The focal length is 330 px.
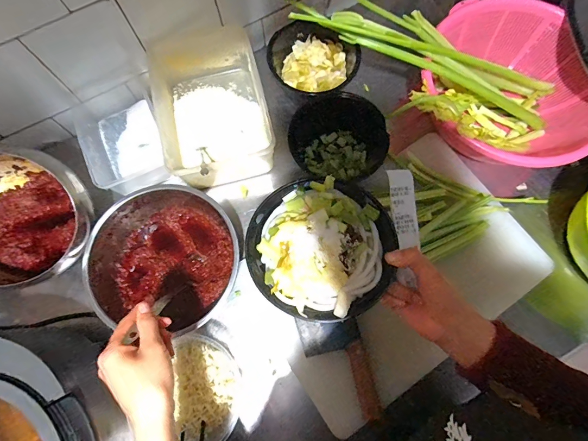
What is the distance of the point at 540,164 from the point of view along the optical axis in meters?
0.526

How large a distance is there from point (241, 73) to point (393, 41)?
12.47 inches

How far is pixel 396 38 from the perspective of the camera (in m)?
0.522

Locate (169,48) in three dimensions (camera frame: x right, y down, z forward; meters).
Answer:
(-0.253, -0.349, 0.669)

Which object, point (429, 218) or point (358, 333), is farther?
point (429, 218)

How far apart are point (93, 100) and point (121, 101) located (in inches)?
1.97

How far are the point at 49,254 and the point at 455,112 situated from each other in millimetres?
721

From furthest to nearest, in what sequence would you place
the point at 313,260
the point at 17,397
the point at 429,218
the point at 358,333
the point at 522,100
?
the point at 522,100 > the point at 429,218 > the point at 358,333 > the point at 17,397 > the point at 313,260

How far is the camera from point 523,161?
0.528m

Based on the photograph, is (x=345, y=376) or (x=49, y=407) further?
(x=345, y=376)

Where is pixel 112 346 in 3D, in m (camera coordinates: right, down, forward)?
(-0.190, 0.132, 0.345)

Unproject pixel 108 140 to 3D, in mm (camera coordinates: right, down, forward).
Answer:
(-376, -161, 671)

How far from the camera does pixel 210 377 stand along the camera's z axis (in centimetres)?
50.8

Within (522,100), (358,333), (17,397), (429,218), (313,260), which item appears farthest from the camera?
(522,100)

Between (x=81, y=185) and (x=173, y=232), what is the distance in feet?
0.532

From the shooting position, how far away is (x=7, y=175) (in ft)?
1.870

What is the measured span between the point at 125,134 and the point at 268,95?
305 millimetres

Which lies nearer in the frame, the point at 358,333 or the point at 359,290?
the point at 359,290

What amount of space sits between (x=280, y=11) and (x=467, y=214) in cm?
53.5

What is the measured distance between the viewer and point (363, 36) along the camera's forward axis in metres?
0.527

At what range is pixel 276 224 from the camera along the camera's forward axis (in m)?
0.380

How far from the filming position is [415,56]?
542mm

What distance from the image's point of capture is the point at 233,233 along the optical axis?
1.730 ft
